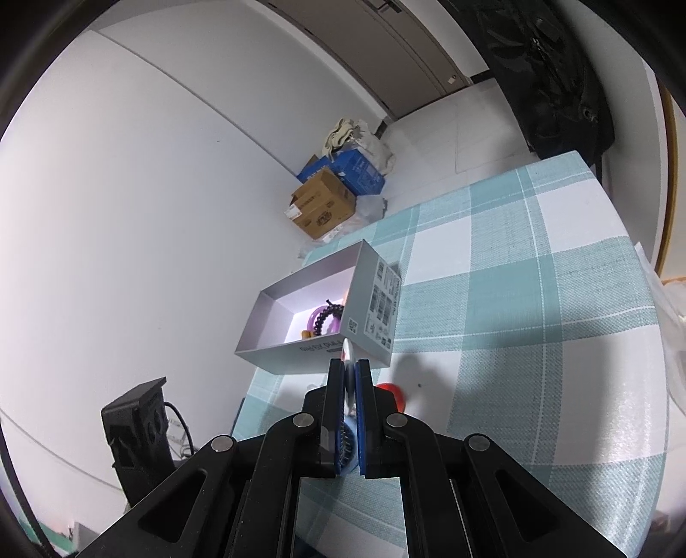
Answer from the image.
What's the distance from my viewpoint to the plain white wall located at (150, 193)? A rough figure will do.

0.78 metres.

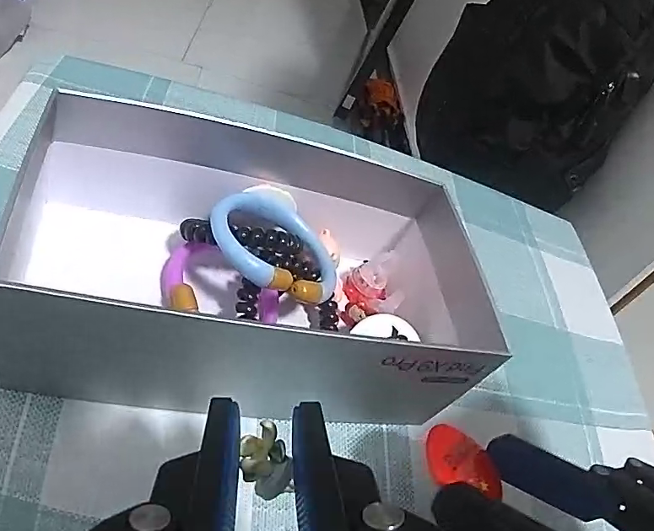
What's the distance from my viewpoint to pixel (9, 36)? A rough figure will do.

0.85 metres.

